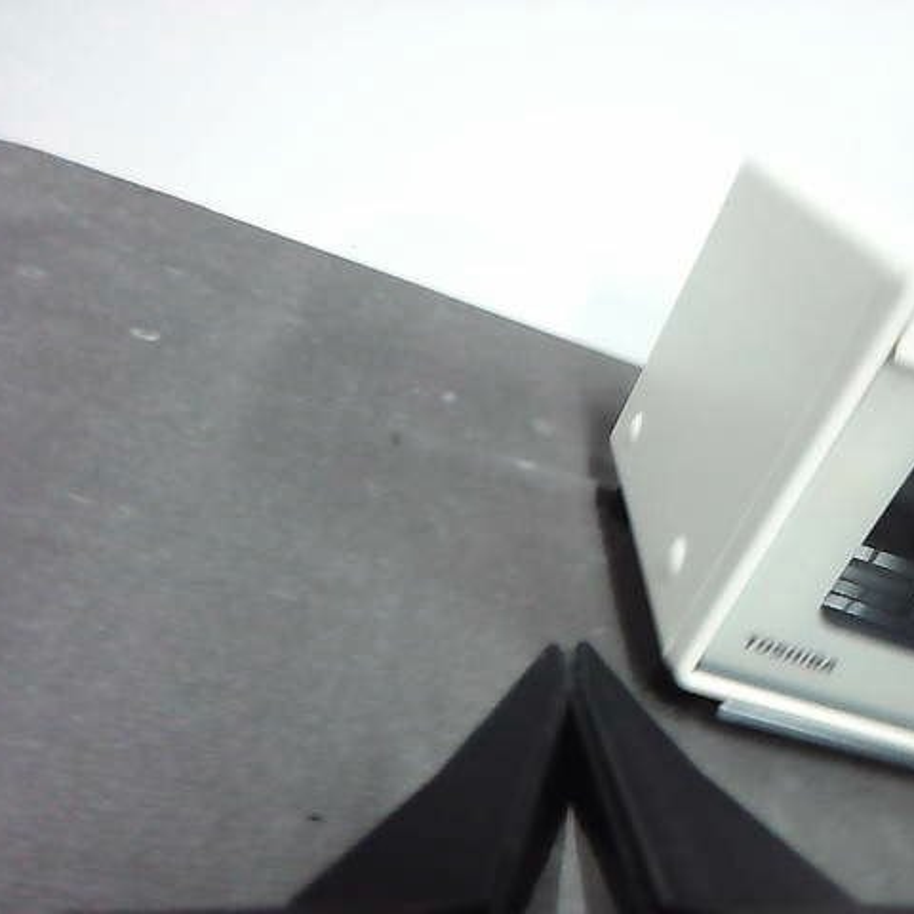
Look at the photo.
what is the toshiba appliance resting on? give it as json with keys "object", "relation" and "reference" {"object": "toshiba appliance", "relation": "on", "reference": "grey surface"}
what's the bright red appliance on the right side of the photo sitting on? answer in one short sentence the appliance on the right is actually white, not red, and it's sitting on a grey surface.
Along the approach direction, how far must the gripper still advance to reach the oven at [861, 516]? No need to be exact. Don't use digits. Eighteen centimetres
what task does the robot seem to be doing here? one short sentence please it's hard to tell the exact task, but the gripper is near a toshiba appliance and doesn't seem to be holding anything.
